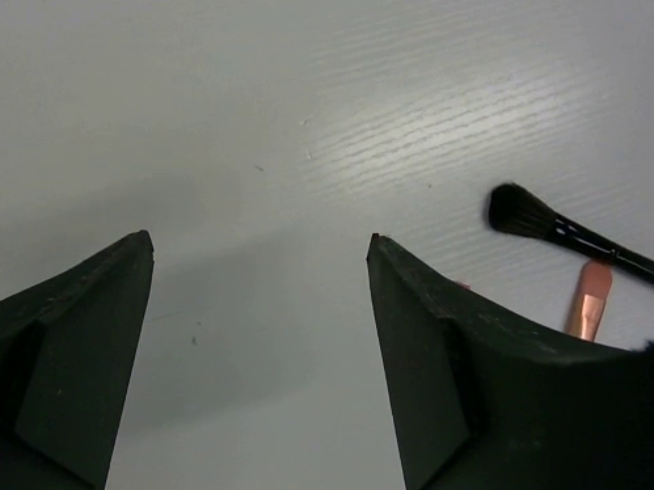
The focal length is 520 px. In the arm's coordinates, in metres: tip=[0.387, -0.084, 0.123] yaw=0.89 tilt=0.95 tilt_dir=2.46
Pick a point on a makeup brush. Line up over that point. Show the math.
Makeup brush: pixel (518, 212)
Spot straight below the gripper: (266, 234)
Error right in the image ≈ 0.126 m
Error up in the image ≈ 0.010 m
Image right, in the arm's axes = (cos(yaw), sin(yaw)) = (cos(0.89), sin(0.89)) = (0.629, 0.777)
Image up, in the arm's axes = (-sin(yaw), cos(yaw)) = (-0.777, 0.629)
Move = error right × image right + error up × image up = 0.126 × (0.629, 0.777) + 0.010 × (-0.777, 0.629) = (0.071, 0.104) m
New position = tip + move = (0.387, -0.084) + (0.071, 0.104) = (0.458, 0.020) m
Length of the move = √(0.071² + 0.104²) = 0.126 m
Lined up before moving (within 0.02 m)? 0.126 ≥ 0.02, so no
